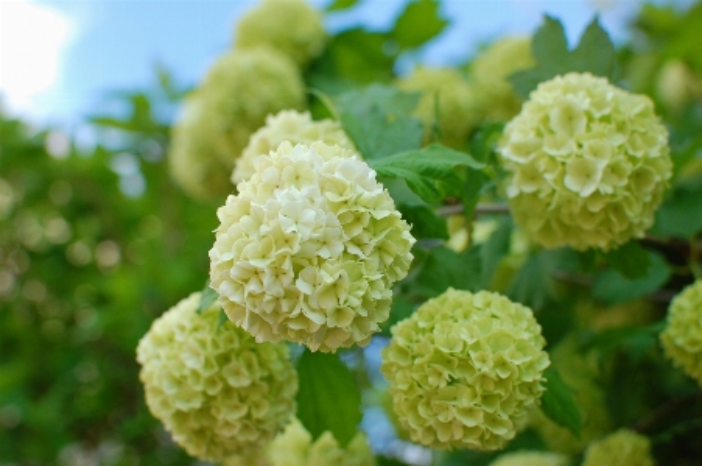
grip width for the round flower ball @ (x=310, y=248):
7.0 cm
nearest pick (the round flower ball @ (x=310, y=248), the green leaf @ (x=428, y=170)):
the round flower ball
